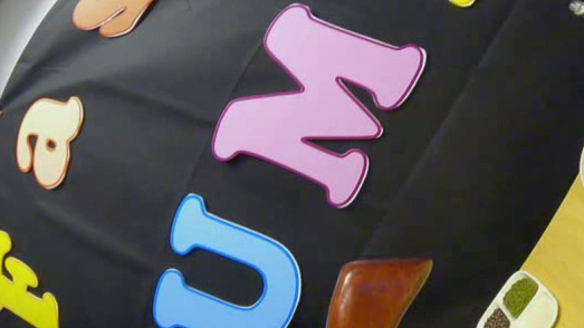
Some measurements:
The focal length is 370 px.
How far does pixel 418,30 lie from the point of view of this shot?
Pixel 418,30 is at a depth of 59.8 cm.
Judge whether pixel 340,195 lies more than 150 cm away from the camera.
no
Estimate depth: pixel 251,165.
Along the camera's viewing axis, pixel 251,165 is 66.4 cm out.
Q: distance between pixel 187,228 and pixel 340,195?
The 3D distance between pixel 187,228 and pixel 340,195 comes to 31.2 cm.
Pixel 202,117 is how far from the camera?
Along the camera's viewing axis, pixel 202,117 is 67.6 cm out.
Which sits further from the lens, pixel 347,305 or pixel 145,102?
Comparing pixel 145,102 with pixel 347,305, the object at greater depth is pixel 145,102.
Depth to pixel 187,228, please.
The distance from the camera to pixel 187,228 is 69.0 cm.
